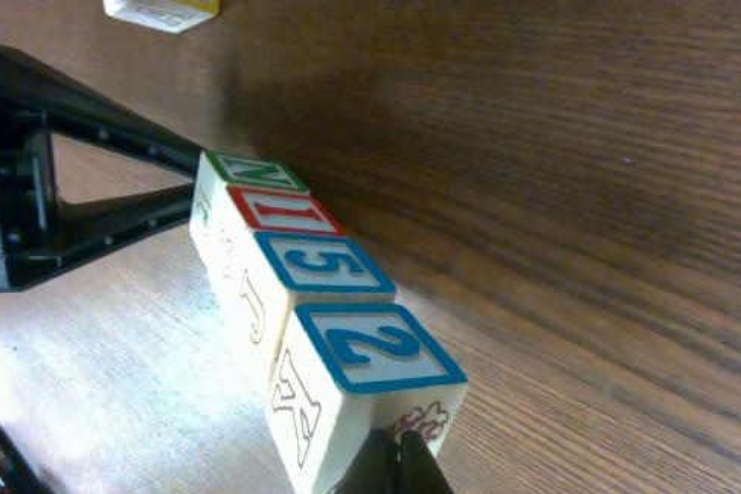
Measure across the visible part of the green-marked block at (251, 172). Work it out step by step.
Physical size ≈ 2.8 cm
Edge pixels: (212, 165), (300, 181)
Size in pixels = √((300 − 212)² + (181 − 165)²) = 89 px
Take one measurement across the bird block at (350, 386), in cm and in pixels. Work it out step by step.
Physical size ≈ 4.1 cm
Edge pixels: (271, 423), (438, 346)
Size in pixels = √((438 − 271)² + (423 − 346)²) = 184 px
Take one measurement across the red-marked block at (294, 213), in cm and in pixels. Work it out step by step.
Physical size ≈ 2.7 cm
Edge pixels: (238, 208), (333, 218)
Size in pixels = √((333 − 238)² + (218 − 208)²) = 96 px
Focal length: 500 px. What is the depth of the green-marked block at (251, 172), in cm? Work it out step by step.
Distance = focal length × physical size / size in pixels = 500 × 2.8 / 89 = 15.7 cm
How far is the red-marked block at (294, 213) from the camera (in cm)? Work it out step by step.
Distance = focal length × physical size / size in pixels = 500 × 2.7 / 96 = 14.1 cm
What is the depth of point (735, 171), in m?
0.10
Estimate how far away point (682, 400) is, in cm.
11.5
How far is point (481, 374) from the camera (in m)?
0.15
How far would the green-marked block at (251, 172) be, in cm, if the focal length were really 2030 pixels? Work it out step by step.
Distance = focal length × physical size / size in pixels = 2030 × 2.8 / 89 = 63.9 cm
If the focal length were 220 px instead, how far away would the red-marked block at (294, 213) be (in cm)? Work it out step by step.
Distance = focal length × physical size / size in pixels = 220 × 2.7 / 96 = 6.2 cm
